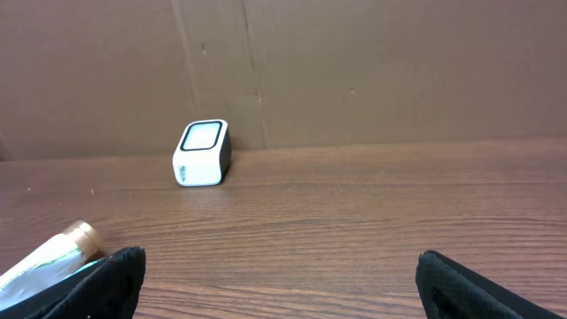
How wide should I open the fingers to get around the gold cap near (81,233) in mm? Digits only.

26

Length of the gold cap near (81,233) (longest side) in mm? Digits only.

46

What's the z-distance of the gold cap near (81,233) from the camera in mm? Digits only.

354

